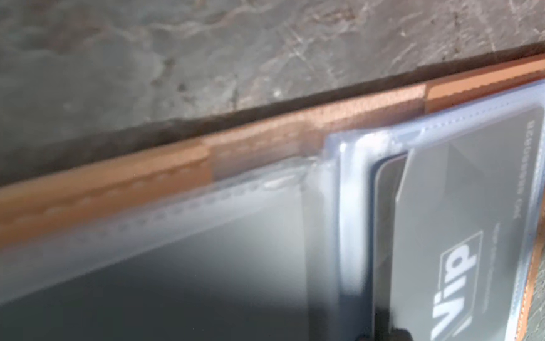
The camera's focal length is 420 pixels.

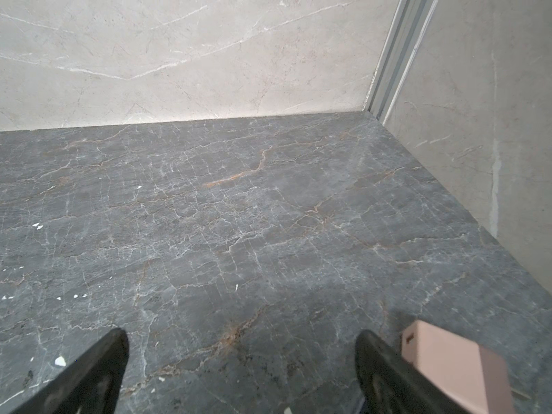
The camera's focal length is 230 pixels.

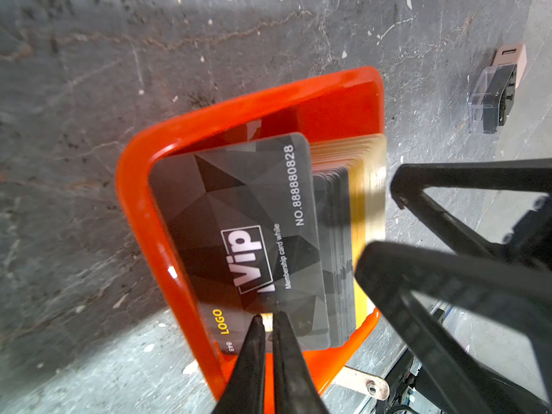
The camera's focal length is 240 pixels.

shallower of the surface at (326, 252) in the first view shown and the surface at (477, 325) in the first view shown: the surface at (326, 252) in the first view shown
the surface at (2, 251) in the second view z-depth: 19.0 centimetres
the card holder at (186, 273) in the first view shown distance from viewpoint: 6.8 centimetres
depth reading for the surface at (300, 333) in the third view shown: 10.0 centimetres
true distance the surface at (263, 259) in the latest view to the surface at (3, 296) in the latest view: 7.7 centimetres
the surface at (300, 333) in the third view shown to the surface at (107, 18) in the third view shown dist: 12.1 centimetres
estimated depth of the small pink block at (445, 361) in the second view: 15.3 centimetres
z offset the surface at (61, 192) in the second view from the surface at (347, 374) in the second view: 8.2 centimetres
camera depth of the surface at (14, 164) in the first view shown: 6.3 centimetres
